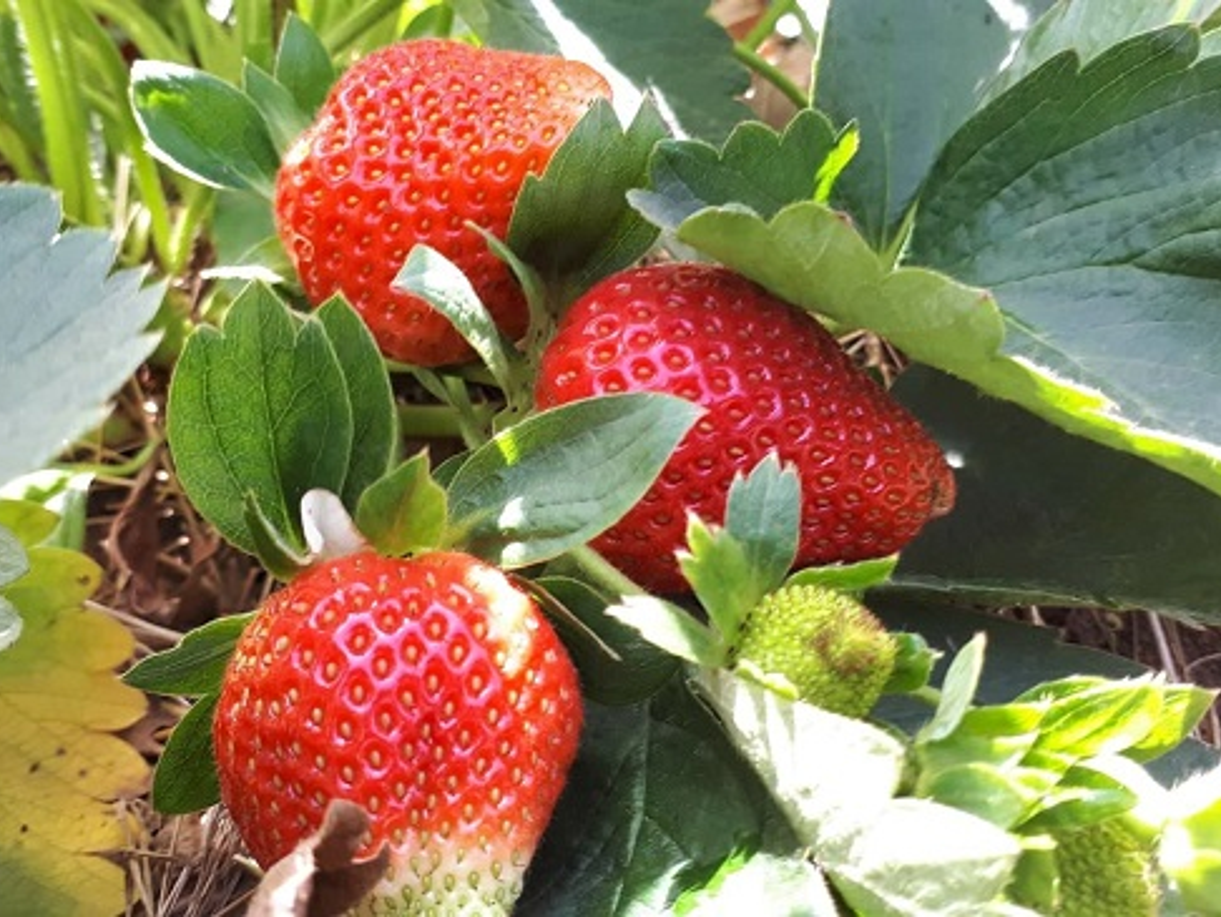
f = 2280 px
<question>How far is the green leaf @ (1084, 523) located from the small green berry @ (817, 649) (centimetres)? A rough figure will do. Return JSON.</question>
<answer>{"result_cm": 7}</answer>
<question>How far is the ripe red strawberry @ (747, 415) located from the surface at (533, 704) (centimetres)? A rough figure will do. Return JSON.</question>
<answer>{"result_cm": 4}</answer>
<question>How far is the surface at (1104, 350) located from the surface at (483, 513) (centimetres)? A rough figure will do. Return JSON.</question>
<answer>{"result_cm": 7}</answer>
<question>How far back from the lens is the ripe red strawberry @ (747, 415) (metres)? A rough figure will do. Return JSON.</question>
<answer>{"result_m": 0.23}</answer>
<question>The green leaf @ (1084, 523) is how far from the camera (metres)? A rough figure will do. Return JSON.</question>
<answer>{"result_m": 0.25}</answer>
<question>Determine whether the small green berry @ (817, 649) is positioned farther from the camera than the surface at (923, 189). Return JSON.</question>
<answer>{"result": false}</answer>
